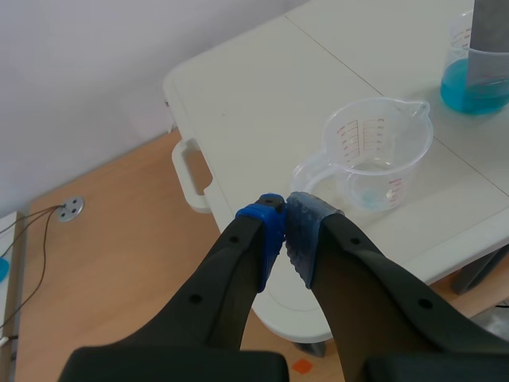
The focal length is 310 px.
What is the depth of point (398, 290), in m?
0.068
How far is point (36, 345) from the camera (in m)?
0.569
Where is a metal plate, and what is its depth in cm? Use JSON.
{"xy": [73, 206], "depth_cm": 75.7}
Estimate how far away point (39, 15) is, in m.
0.563
